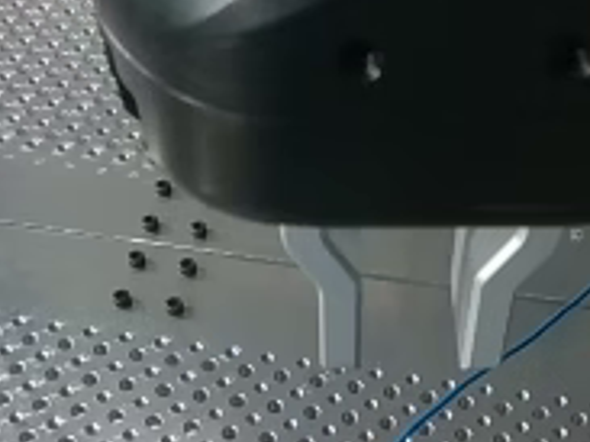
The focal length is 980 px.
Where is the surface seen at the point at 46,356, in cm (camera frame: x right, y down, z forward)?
(-13.5, 7.4, 53.3)

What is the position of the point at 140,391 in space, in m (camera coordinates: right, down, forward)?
(-0.082, 0.090, 0.516)

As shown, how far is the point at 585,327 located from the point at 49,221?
32.2 centimetres

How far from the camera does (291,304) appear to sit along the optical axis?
0.557 m

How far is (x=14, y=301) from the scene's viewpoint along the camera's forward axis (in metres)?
0.557

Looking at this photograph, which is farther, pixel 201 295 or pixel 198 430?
pixel 201 295

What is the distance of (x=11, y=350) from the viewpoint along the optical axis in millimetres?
536

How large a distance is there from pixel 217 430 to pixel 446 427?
119 mm

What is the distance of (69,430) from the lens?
1.638ft

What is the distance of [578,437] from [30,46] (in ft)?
1.514

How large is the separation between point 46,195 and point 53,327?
0.102 metres

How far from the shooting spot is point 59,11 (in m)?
0.745

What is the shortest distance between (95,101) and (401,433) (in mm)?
321

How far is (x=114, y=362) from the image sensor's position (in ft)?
1.737

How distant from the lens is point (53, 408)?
20.02 inches

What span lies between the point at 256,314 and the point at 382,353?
75mm

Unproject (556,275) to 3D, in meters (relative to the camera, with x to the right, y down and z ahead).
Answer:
(0.155, 0.032, 0.574)

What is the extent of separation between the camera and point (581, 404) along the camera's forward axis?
1.679 feet

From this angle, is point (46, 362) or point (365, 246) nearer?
point (46, 362)

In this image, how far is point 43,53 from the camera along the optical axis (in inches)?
27.98
